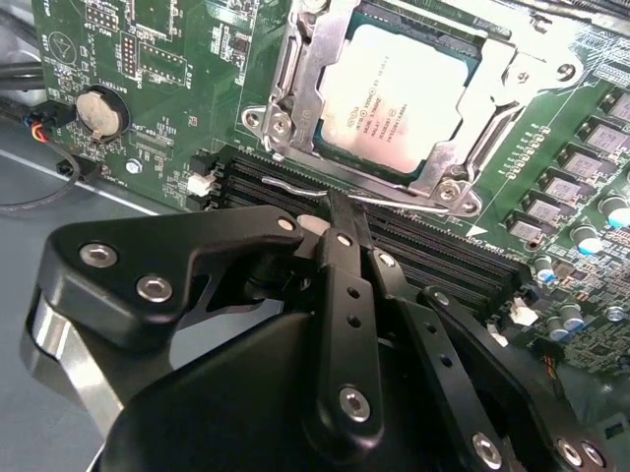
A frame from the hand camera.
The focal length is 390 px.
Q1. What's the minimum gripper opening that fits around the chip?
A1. The width across the chip works out to 4.9 cm.

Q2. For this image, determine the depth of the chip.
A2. The camera is separated from the chip by 13.3 cm.

